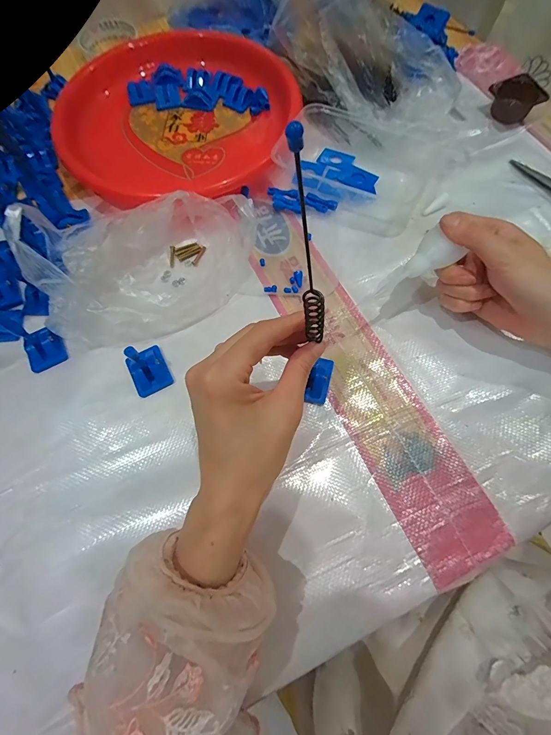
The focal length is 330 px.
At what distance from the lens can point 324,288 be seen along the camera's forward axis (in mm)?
350

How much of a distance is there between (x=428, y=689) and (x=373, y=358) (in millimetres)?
275

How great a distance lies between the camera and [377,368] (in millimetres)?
315

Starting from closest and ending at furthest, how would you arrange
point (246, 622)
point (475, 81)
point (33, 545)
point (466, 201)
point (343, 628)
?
1. point (246, 622)
2. point (343, 628)
3. point (33, 545)
4. point (466, 201)
5. point (475, 81)

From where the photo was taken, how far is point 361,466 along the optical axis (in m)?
0.286

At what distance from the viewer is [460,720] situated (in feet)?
0.796

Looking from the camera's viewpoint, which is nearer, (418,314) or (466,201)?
(418,314)

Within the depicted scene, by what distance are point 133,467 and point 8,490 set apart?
0.109 m

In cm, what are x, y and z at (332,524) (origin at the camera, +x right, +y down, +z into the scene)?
(4.6, 12.7, 27.0)

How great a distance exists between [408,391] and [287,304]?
146 mm

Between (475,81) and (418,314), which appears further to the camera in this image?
(475,81)

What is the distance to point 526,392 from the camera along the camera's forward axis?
0.306 meters

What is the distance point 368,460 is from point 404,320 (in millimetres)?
148

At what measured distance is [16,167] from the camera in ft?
1.372

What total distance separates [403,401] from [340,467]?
0.083m

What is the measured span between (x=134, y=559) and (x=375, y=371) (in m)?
0.242

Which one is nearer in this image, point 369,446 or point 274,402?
point 274,402

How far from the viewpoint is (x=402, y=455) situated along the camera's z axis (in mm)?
287

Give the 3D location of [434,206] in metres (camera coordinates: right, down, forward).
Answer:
(0.184, -0.186, 0.384)

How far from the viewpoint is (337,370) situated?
318 mm

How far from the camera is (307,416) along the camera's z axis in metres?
0.306

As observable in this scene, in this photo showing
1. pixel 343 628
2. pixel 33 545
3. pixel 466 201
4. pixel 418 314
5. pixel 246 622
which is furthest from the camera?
pixel 466 201

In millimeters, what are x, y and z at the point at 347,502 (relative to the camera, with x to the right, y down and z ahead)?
(60, 112, 276)
